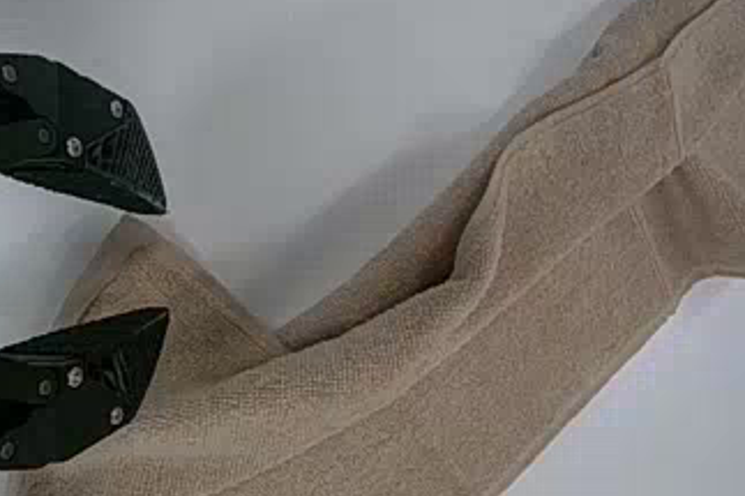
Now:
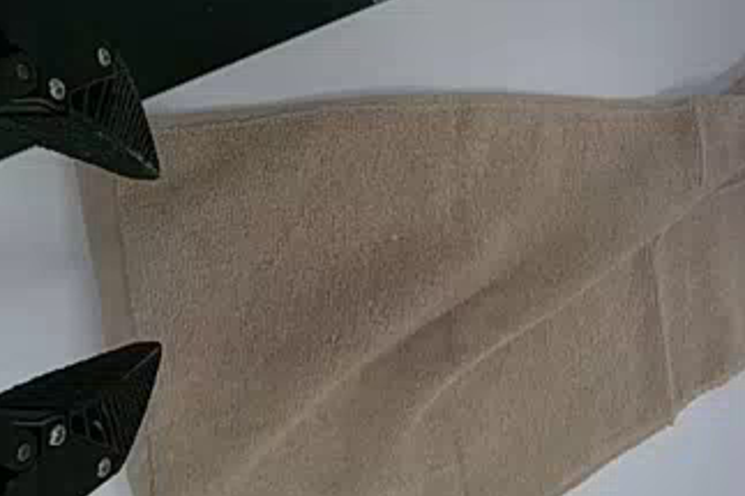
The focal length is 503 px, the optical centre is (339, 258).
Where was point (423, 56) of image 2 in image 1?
out of view
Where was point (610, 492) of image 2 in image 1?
[666, 358]
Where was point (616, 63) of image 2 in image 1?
out of view
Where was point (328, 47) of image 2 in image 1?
out of view
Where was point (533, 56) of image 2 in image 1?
out of view
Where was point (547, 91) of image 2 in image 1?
out of view
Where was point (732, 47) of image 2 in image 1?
out of view
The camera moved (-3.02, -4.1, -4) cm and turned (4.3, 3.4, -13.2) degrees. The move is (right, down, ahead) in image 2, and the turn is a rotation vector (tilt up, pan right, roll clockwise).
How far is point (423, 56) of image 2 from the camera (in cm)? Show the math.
In image 1: out of view, so can't triangulate
Depth ≈ 27.8 cm
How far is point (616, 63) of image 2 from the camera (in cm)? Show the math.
In image 1: out of view, so can't triangulate
Depth ≈ 33.3 cm
